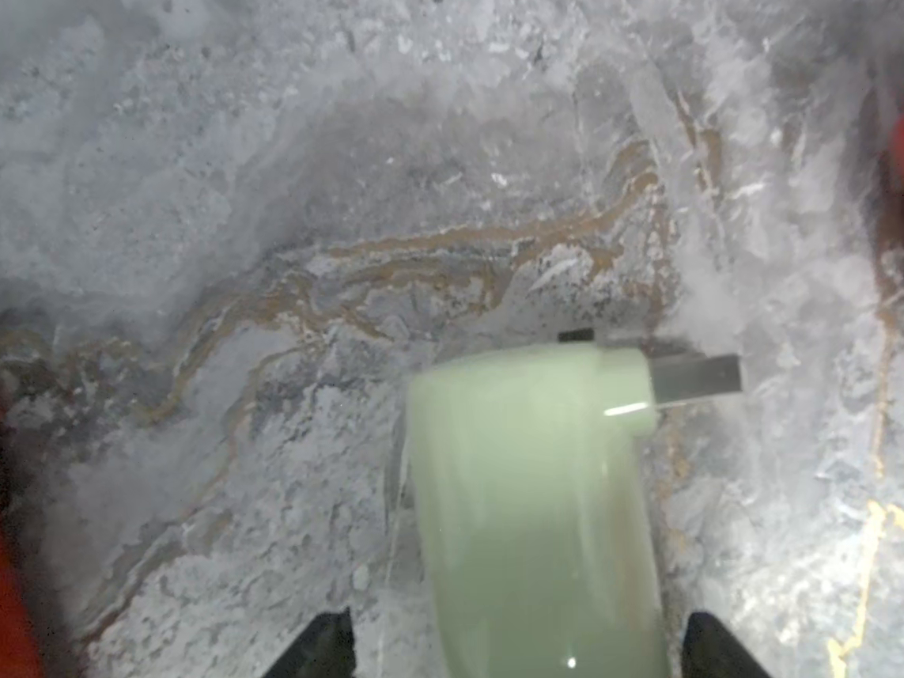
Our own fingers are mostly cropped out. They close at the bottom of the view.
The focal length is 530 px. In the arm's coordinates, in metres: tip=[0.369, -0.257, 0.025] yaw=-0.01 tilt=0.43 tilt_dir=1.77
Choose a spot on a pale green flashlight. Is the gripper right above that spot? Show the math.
Pale green flashlight: pixel (541, 520)
Where the gripper would land: (517, 645)
Gap right in the image ≈ 0.006 m
Gap up in the image ≈ 0.026 m
Image right, in the arm's axes = (cos(yaw), sin(yaw)) = (cos(-0.01), sin(-0.01)) = (1.000, -0.010)
Image up, in the arm's axes = (-sin(yaw), cos(yaw)) = (0.010, 1.000)
Move = gap right * image right + gap up * image up = 0.006 * (1.000, -0.010) + 0.026 * (0.010, 1.000) = (0.006, 0.026) m
New position = tip + move = (0.369, -0.257) + (0.006, 0.026) = (0.375, -0.231) m
Length of the move = sqrt(0.006^2 + 0.026^2) = 0.027 m
Lined up (within 0.02 m)? 0.027 >= 0.02, so no
